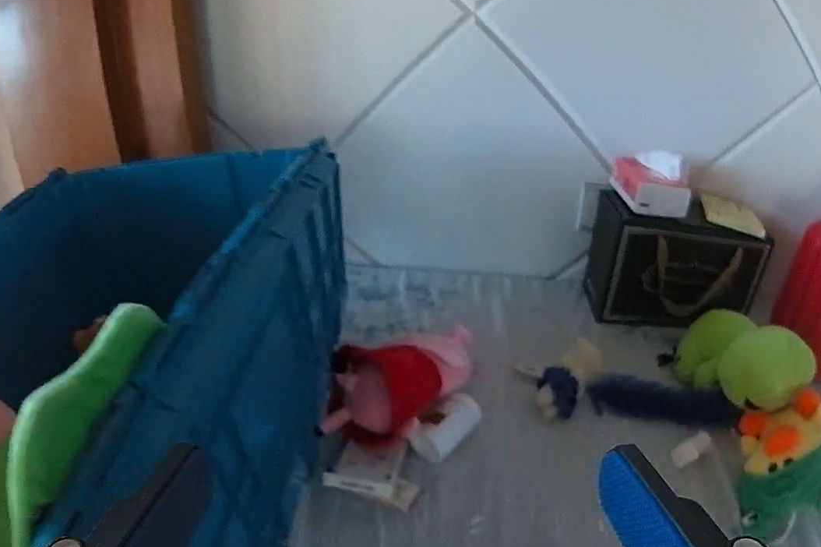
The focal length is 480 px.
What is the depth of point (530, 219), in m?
0.795
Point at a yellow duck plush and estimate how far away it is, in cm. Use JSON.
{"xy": [784, 463], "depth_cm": 38.9}
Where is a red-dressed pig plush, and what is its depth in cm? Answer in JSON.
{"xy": [398, 389], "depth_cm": 51.0}
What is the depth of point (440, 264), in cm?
88.0
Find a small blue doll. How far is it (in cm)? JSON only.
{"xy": [562, 389], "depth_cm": 58.0}
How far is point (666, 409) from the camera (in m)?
0.566
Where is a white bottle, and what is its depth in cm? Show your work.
Pixel: (449, 432)
Edge pixels: (418, 455), (476, 401)
Span in the image = √((476 - 418)² + (455 - 401)²) = 79 px
True span ≈ 9.4 cm
Depth = focal length · true span / span in the image = 480 · 9.4 / 79 = 57.1 cm
